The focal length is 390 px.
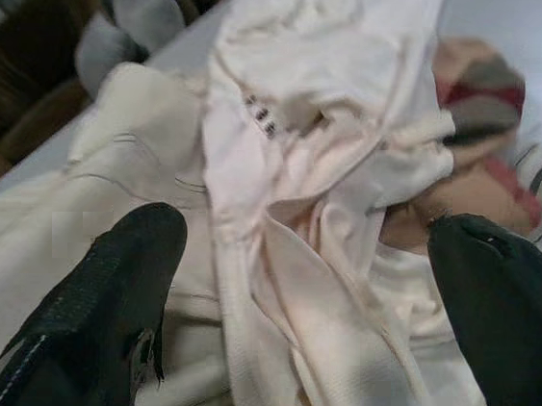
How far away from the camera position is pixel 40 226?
0.186m

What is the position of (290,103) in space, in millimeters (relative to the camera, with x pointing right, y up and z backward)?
(12, 59, -231)

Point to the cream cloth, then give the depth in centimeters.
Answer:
(296, 187), 18.2 centimeters

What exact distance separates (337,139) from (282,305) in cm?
8.8

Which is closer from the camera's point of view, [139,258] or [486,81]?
[139,258]

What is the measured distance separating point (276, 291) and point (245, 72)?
225 mm

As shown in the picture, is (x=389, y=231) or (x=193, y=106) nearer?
(x=389, y=231)

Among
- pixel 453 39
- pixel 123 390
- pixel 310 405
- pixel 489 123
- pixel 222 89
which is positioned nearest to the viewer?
pixel 123 390

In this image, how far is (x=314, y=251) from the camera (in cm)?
15.9

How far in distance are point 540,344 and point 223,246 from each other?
12.5 cm

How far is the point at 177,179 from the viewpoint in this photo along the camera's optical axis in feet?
0.845

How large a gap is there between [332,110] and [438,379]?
138 millimetres

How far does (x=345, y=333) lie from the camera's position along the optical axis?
0.489ft

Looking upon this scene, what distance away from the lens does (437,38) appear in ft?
0.784

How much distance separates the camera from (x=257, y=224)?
0.556ft

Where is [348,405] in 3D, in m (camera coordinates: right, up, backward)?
(0.026, -0.068, -0.133)

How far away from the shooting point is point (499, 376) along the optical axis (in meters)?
0.075

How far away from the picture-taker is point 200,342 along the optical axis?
0.523 ft
